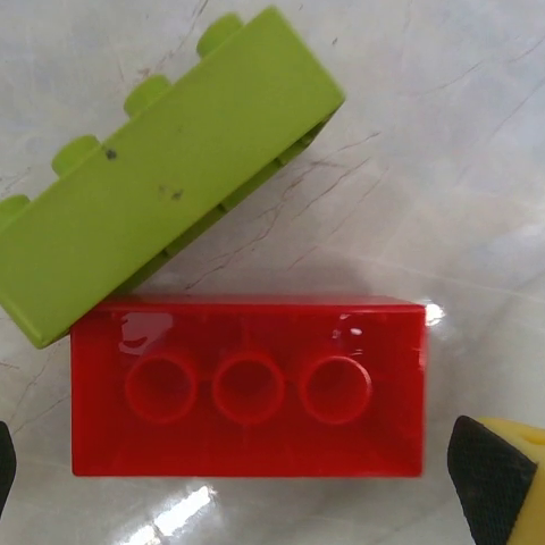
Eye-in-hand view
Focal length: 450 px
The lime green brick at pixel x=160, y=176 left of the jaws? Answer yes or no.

Yes.

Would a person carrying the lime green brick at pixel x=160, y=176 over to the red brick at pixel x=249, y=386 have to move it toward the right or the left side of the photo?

right

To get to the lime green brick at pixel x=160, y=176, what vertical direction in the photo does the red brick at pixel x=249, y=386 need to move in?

up

